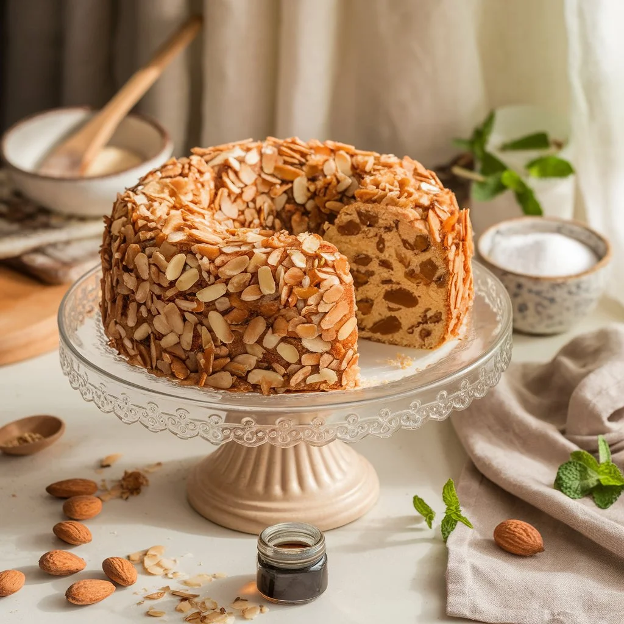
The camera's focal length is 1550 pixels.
**Question:** depth of the almond cake
**Answer:** 0.863 m

**Question:** The spot at pixel x=131, y=144 closer than the glass cake stand?
**Answer:** no

**Question:** Guess how far the mint sprig @ x=505, y=177 is from the lens.
**Answer:** 1.194 m

